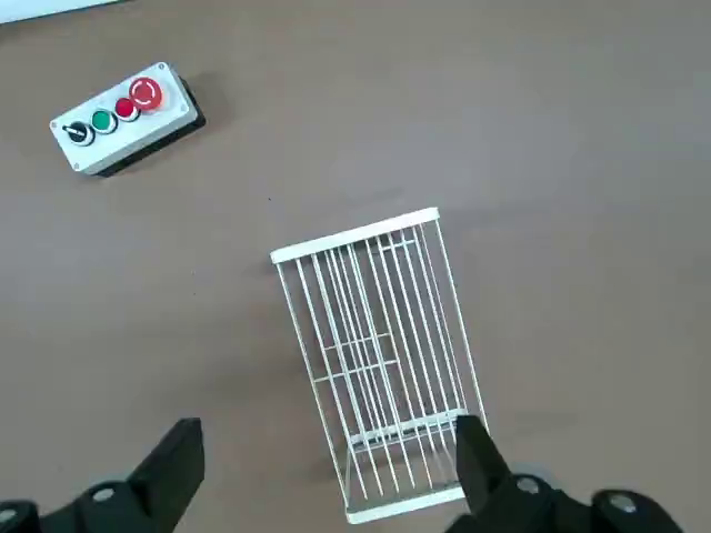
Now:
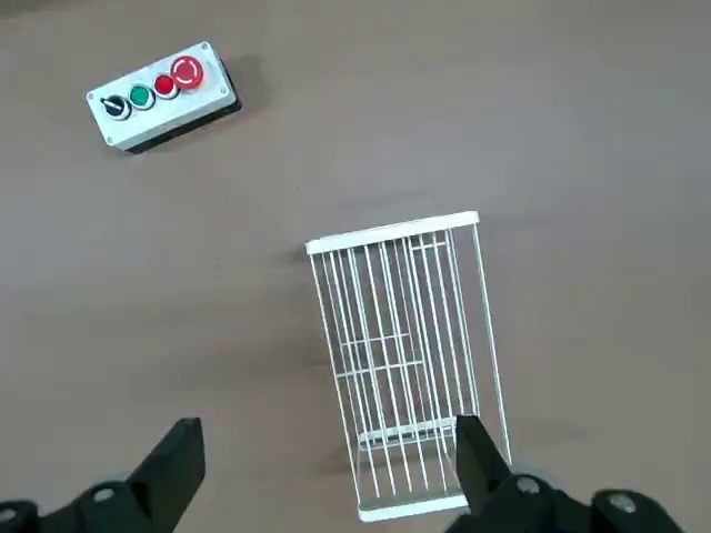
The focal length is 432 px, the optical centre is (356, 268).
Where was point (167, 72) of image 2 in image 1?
[126, 95]
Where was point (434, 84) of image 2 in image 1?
[392, 88]
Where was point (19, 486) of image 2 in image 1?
hidden
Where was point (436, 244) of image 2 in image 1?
[404, 243]
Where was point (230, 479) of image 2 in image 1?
[220, 491]
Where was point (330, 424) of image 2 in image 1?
[315, 429]
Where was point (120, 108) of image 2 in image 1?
[83, 134]
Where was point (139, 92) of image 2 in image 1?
[100, 117]
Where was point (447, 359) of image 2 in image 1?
[426, 355]
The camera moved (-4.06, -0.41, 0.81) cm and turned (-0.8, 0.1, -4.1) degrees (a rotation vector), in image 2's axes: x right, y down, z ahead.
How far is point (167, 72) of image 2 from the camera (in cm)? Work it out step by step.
In image 1: (126, 95)
Lens distortion: small
Corrected for the turn = (126, 95) rotated by (0.8, -0.1, 4.1) degrees = (137, 72)
Parallax in x = 137 - 167 = -30 px
Pixels from centre = 137 - 356 = -219 px
Depth = (focal length * move right - pixels from centre * move ahead) / parallax = (432 * (-4.06) - (-219) * 0.81) / (-30) = (-1753.92 - (-177.39)) / (-30) = -1576.53 / (-30) = 52.6 cm
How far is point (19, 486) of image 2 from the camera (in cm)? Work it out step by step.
In image 1: hidden, so can't triangulate
Depth ≈ 64.9 cm
